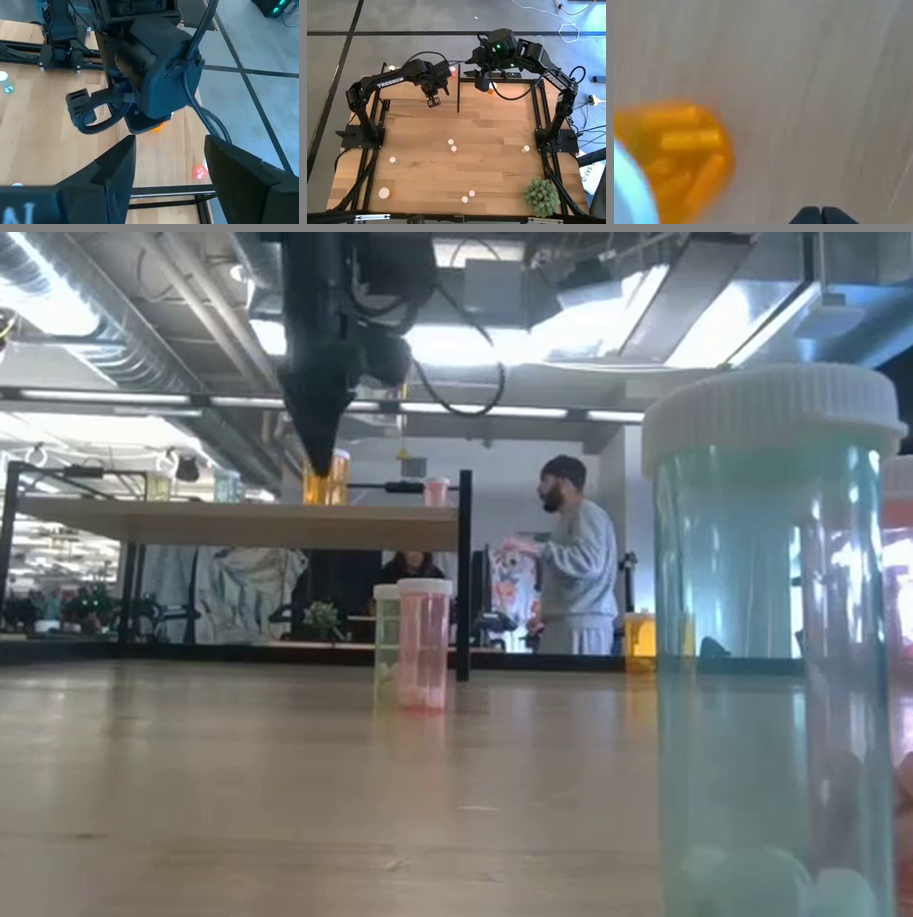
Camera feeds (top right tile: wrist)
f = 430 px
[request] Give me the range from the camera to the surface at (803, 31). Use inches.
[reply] 5.5 inches
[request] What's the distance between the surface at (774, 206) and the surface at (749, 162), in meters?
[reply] 0.018 meters
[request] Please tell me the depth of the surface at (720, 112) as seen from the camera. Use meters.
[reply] 0.149 meters
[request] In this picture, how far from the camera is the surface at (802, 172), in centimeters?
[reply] 14.6 centimeters
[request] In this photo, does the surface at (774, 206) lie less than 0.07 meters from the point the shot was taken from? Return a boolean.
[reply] false
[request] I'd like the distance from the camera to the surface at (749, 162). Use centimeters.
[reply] 14.9 centimeters
